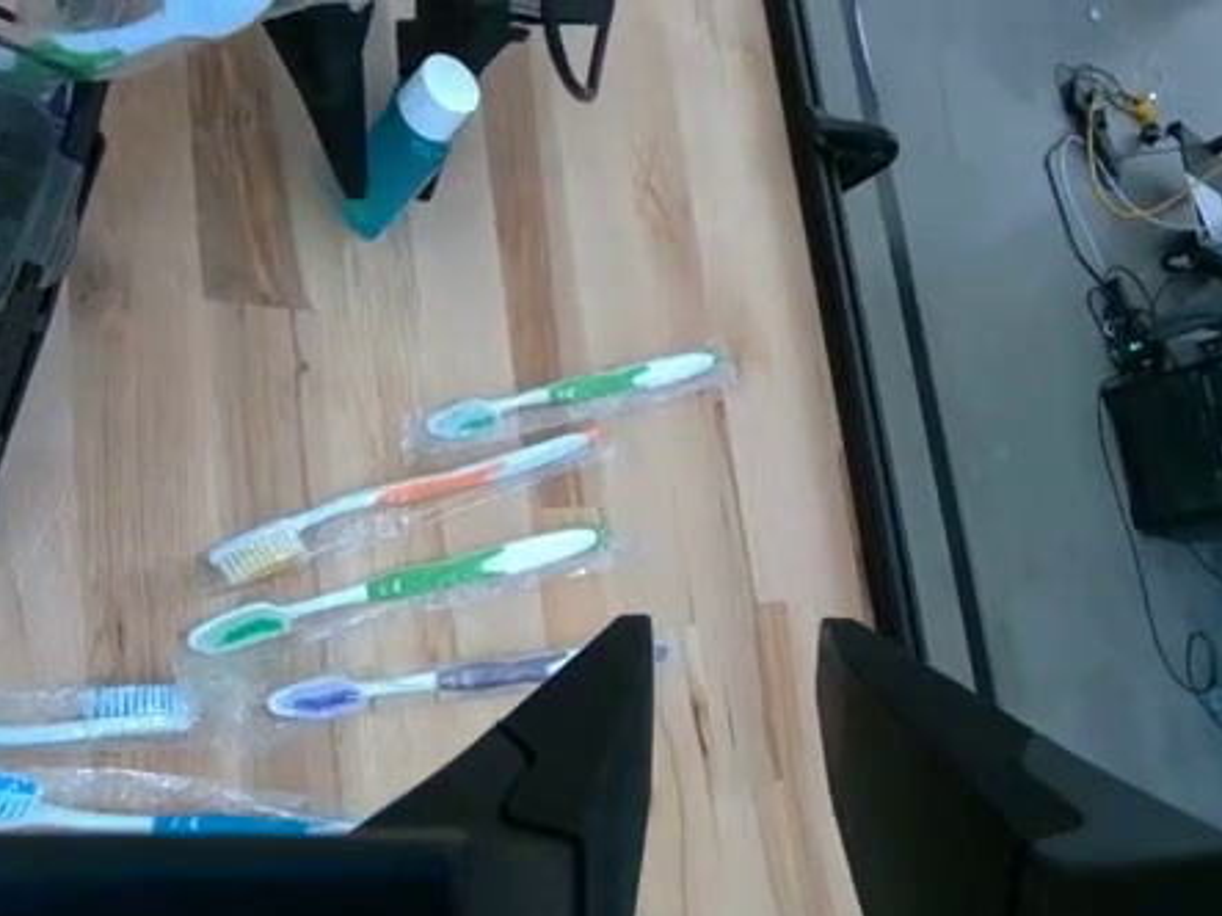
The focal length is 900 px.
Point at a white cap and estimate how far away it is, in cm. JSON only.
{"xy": [439, 95], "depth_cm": 35.0}
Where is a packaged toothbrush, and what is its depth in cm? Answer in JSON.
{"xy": [599, 395], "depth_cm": 43.9}
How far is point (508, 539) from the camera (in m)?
0.39
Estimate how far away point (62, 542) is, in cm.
29.3
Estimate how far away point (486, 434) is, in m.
0.40
